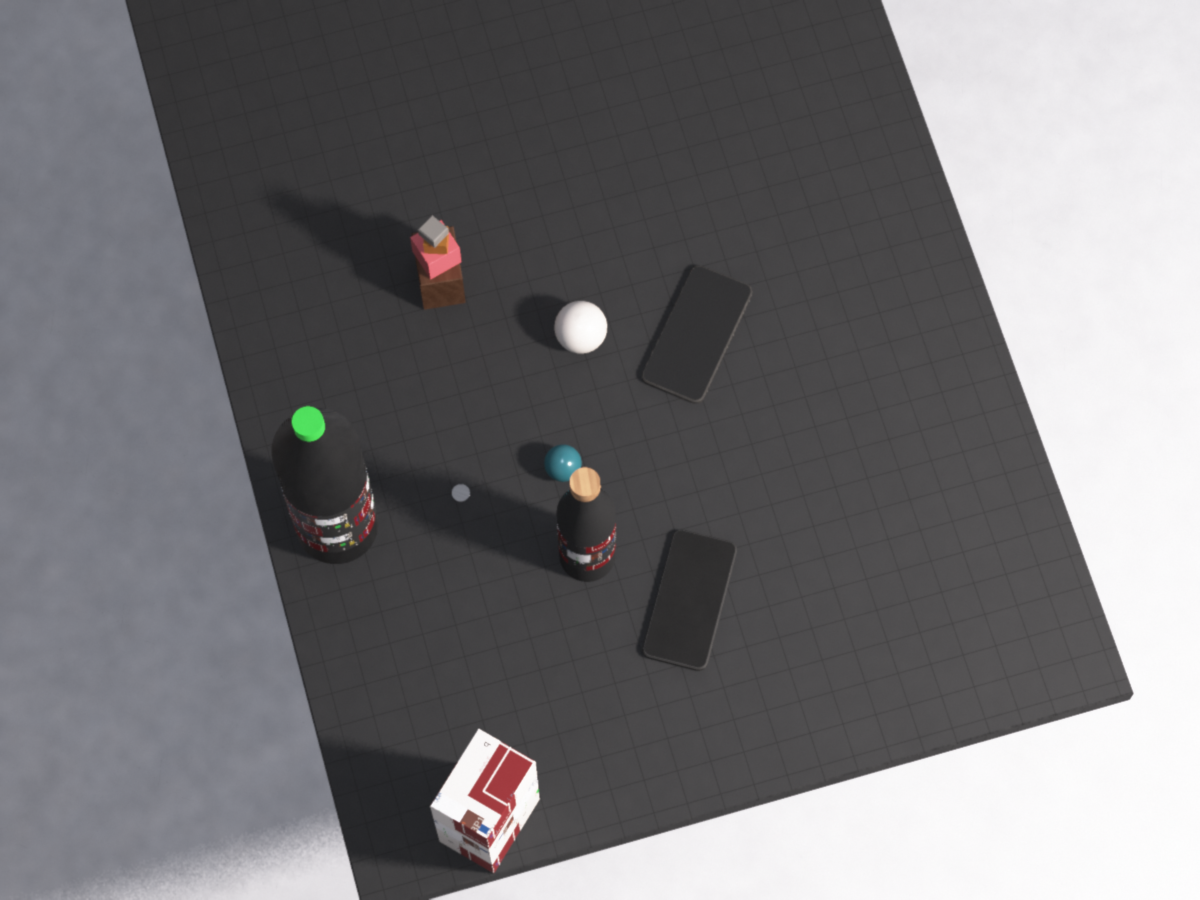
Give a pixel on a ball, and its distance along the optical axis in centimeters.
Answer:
(580,327), 308.5 centimeters

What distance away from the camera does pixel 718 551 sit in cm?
304.5

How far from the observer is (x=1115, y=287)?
12.518 feet

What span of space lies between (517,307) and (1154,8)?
1259 millimetres

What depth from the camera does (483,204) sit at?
319.6 centimetres

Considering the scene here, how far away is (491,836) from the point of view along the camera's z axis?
280.0cm

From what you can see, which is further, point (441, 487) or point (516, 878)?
point (516, 878)

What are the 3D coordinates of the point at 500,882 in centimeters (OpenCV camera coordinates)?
(-12.3, 53.3, 354.4)

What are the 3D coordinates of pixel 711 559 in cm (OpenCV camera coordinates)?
(11.8, 11.6, 304.2)

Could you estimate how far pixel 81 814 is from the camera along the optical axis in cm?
357.6

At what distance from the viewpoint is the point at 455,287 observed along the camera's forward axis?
3.11 meters

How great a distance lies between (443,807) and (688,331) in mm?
634

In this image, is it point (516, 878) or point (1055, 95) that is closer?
point (516, 878)

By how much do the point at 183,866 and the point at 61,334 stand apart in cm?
73.9

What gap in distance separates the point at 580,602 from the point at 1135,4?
142.7cm

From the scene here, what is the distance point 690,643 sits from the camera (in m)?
3.01

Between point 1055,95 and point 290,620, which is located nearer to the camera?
point 290,620

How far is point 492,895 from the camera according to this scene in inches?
139.29
